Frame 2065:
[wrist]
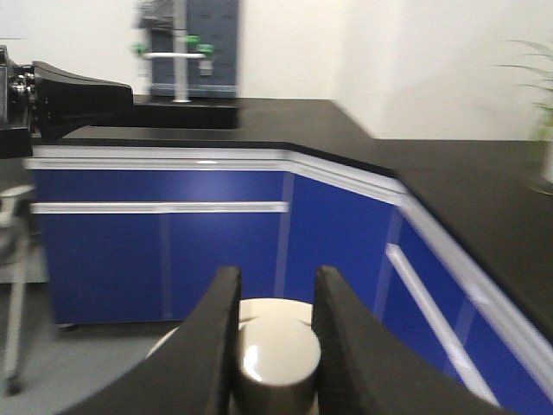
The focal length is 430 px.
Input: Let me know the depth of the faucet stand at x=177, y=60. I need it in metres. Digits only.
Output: 1.58
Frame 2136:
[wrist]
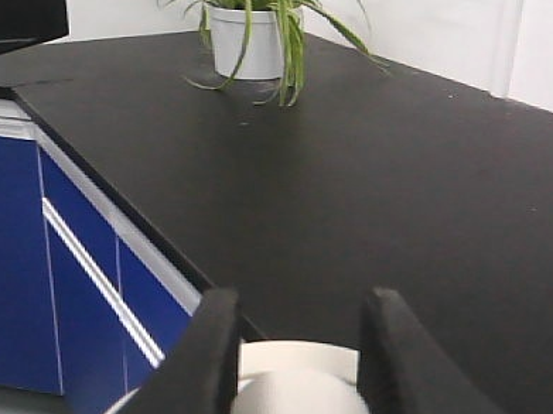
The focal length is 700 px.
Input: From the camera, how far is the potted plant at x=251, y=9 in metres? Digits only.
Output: 1.19
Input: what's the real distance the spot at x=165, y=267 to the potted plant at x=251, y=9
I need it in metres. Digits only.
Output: 0.59
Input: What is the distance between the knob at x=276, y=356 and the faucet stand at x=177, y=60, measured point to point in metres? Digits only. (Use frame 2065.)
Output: 1.63
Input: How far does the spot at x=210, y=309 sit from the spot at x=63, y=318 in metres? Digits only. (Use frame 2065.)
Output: 1.64
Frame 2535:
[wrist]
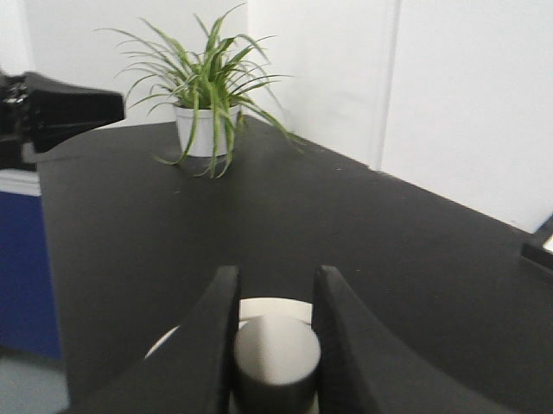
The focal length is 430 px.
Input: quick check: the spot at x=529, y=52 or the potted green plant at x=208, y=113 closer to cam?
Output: spot at x=529, y=52
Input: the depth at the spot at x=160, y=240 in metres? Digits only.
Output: 0.72
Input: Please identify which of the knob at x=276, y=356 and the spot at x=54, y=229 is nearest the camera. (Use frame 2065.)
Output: knob at x=276, y=356
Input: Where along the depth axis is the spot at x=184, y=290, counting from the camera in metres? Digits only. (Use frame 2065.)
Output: 1.48
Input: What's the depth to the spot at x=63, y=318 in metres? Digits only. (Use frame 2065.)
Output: 1.50
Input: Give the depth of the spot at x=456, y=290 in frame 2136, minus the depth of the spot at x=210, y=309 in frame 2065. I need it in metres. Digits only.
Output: 0.56
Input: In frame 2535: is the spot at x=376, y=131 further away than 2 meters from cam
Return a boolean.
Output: false
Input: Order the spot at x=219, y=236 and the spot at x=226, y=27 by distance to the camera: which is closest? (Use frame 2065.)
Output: spot at x=219, y=236
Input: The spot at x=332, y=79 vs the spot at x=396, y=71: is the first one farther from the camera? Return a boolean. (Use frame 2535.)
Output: true
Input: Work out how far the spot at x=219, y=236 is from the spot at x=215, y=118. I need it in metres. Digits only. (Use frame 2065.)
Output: 0.44
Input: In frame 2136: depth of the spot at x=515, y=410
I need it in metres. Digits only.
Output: 0.51
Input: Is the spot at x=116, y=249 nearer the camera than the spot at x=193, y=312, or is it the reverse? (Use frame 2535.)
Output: spot at x=193, y=312
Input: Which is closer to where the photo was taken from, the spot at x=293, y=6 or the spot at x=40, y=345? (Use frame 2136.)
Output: spot at x=293, y=6
